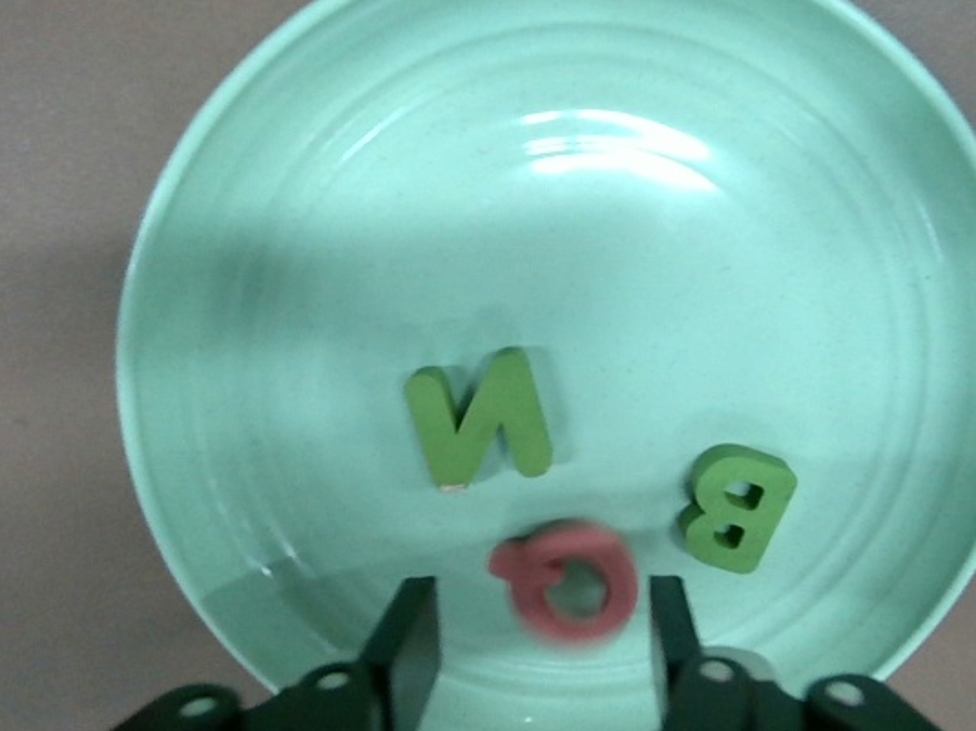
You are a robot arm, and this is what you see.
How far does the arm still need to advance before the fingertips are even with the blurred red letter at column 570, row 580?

16 millimetres

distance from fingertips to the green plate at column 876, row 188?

123 millimetres

